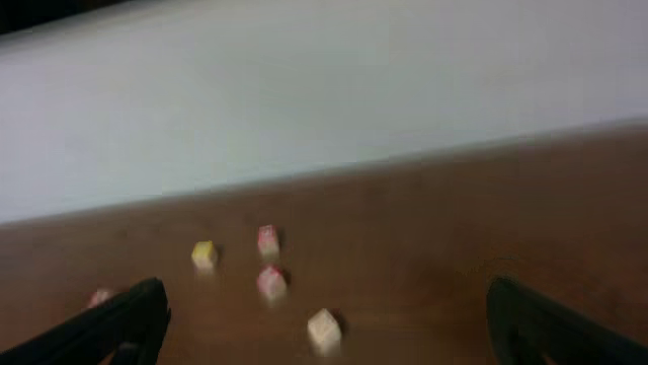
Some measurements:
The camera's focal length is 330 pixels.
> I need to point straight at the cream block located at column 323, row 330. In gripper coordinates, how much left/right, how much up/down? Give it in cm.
Right 0.2 cm, down 26.7 cm.
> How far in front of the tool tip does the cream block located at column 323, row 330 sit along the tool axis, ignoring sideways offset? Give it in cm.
Around 22.3 cm.
